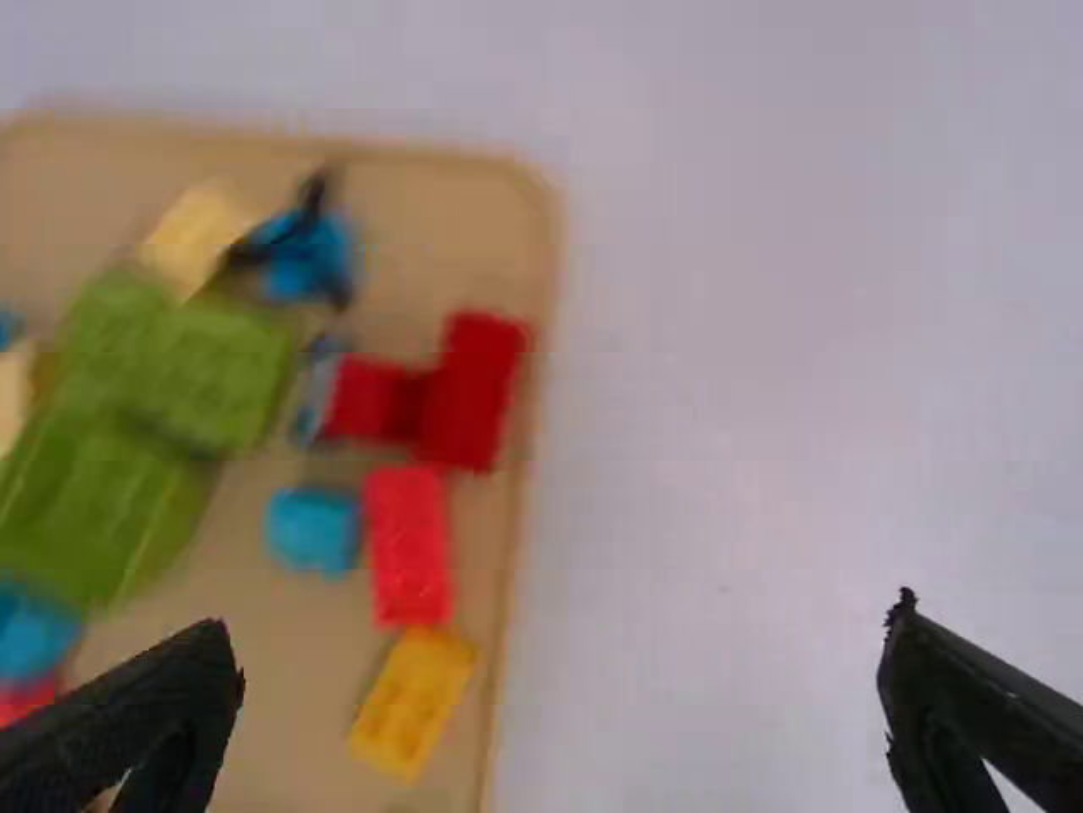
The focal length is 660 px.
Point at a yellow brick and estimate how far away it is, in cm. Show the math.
Pixel: (410, 703)
Edges: (376, 677), (449, 717)
Span in the image = √((449 − 376)² + (717 − 677)²) = 83 px
Actual span ≈ 3.3 cm
Distance = focal length × actual span ÷ span in the image = 660 × 3.3 ÷ 83 = 26.2 cm
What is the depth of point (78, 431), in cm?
26.0
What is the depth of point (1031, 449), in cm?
27.5
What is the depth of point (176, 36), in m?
0.302
